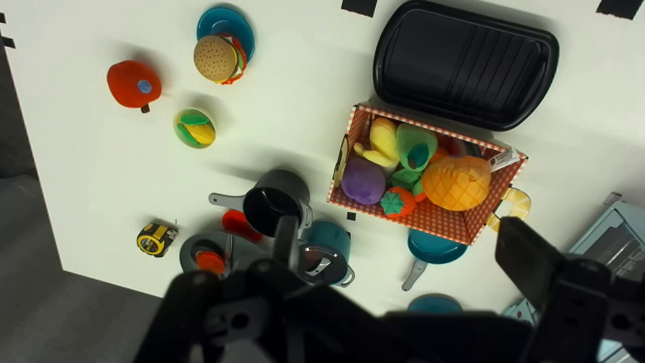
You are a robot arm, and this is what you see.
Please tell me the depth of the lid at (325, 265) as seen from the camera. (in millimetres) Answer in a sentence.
From the viewpoint of this photo, the lid at (325, 265) is 714mm away.

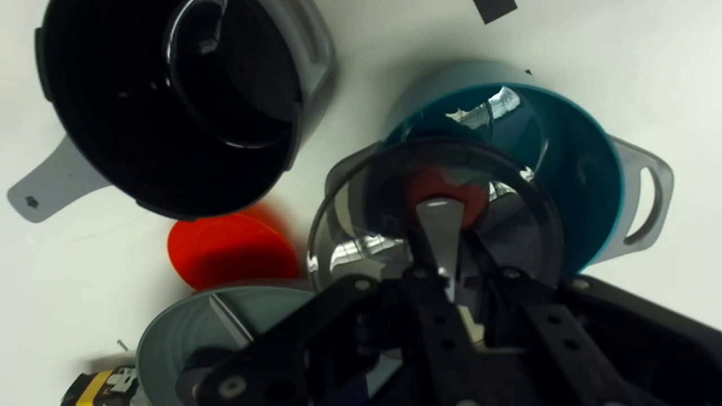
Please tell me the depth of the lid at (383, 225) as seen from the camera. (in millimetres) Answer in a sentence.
From the viewpoint of this photo, the lid at (383, 225) is 175mm away.

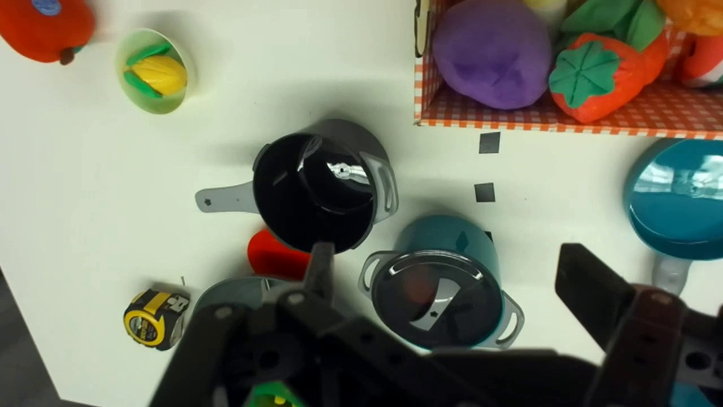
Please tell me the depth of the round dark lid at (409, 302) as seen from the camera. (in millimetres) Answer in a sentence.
From the viewpoint of this photo, the round dark lid at (409, 302) is 371mm away.

